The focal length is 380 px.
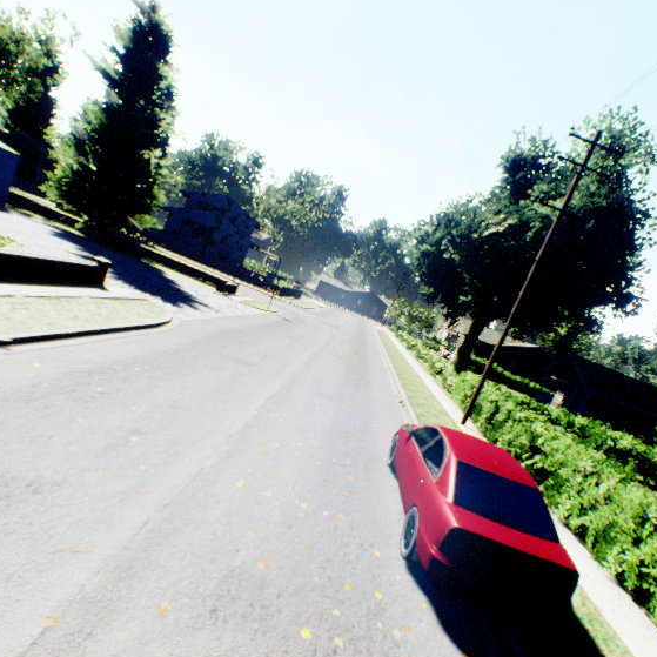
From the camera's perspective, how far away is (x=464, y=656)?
387 cm

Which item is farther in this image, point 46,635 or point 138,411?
point 138,411

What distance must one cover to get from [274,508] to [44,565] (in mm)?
2616

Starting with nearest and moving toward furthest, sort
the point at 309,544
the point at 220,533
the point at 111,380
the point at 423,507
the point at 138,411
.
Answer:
the point at 220,533 → the point at 309,544 → the point at 423,507 → the point at 138,411 → the point at 111,380

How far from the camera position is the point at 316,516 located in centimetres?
534

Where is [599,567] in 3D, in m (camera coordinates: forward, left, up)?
(6.77, -5.18, -4.55)

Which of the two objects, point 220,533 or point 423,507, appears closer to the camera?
point 220,533

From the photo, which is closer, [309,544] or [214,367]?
[309,544]

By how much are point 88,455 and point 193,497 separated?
1432 millimetres

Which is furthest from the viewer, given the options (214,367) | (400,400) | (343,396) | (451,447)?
(400,400)

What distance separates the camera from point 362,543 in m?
5.13

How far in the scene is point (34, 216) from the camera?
26.9m

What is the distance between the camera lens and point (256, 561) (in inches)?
162

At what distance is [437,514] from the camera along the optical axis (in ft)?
15.2

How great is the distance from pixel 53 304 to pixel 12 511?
25.1 feet

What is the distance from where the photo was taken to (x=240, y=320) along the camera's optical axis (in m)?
18.7

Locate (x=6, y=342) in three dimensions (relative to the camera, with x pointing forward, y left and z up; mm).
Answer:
(6962, 5761, -274)

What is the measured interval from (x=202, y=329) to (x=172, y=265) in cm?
1707

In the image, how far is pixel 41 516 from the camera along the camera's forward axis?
3694 millimetres

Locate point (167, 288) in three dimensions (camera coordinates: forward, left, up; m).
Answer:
(19.61, 8.17, 1.98)

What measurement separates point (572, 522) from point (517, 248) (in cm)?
2670

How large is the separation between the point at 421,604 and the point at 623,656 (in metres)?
2.96

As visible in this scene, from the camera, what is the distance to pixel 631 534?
6.72 meters
